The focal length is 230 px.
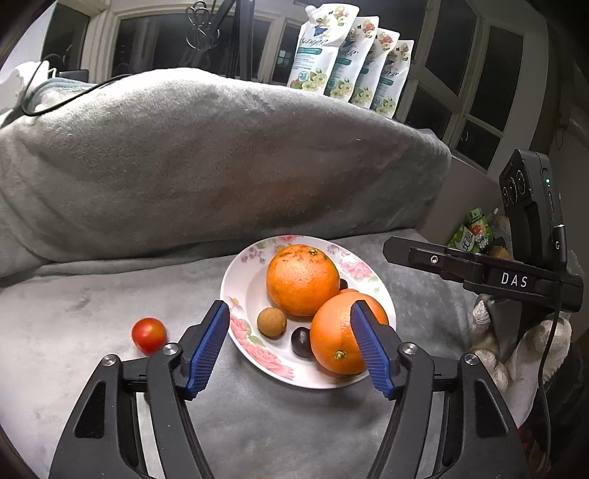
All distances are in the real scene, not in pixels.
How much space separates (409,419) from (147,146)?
0.729 ft

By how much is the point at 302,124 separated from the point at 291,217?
0.116 m

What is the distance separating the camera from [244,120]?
171 mm

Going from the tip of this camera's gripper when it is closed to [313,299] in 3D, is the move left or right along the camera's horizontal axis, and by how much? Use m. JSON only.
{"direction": "right", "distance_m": 0.020}

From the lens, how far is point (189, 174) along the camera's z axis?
178mm

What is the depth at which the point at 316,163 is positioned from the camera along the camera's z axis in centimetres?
23.6

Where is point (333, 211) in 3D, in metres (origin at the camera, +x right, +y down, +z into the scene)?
(0.061, -0.046, 0.311)

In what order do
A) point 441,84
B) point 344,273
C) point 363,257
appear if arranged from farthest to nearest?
point 441,84 > point 363,257 > point 344,273

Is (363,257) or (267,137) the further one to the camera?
(363,257)

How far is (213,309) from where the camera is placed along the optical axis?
0.352ft

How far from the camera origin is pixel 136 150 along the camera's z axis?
0.141 m

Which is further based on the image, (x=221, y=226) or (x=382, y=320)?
(x=221, y=226)

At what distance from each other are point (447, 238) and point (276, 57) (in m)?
0.961

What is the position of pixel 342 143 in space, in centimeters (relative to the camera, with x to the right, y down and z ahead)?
(5.9, -11.5, 23.4)

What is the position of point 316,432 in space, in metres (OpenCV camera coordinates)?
(0.022, 0.153, 0.137)

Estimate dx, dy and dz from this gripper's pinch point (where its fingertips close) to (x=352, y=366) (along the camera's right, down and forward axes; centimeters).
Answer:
(4.4, 5.0, 0.6)

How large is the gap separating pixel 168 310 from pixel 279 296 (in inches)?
4.43

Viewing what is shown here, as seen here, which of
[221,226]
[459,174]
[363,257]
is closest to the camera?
[221,226]

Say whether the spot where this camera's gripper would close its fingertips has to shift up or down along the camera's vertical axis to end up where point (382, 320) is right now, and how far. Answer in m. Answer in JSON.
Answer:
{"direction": "down", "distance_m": 0.020}

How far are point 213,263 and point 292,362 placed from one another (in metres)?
0.144

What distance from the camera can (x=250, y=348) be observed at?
0.163 metres

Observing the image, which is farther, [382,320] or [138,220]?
[138,220]

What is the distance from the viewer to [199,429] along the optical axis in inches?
4.73

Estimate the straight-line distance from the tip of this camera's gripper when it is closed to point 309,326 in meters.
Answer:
0.100

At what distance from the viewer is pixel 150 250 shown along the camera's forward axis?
0.724ft

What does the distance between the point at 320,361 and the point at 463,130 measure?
2.145 meters

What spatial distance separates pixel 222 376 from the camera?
0.531ft
